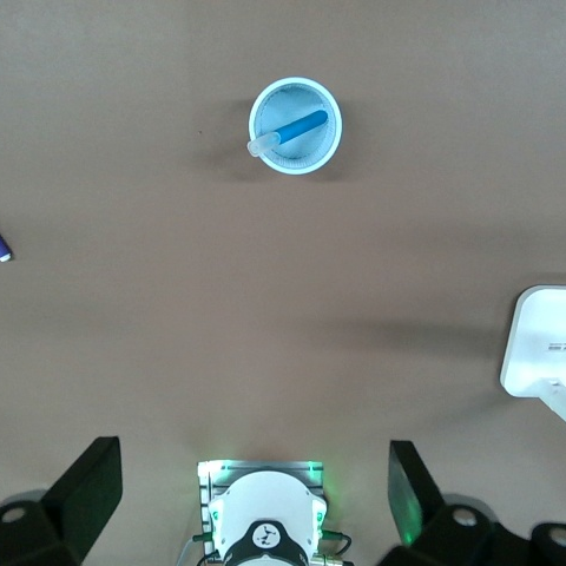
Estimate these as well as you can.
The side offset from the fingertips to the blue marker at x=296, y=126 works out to 2.2 cm right.
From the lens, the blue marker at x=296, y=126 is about 48.1 cm away.
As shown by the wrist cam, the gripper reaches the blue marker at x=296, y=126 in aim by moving up.
